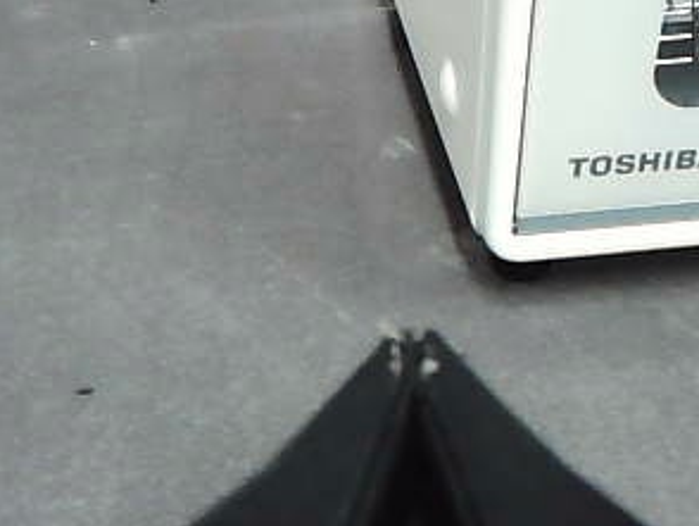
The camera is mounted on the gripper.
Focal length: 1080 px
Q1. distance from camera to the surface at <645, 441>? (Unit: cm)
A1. 27.1 centimeters

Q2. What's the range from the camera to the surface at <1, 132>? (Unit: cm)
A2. 38.5 centimeters

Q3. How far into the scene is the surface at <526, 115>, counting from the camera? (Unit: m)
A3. 0.258 meters

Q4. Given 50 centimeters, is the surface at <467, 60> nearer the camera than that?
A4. yes

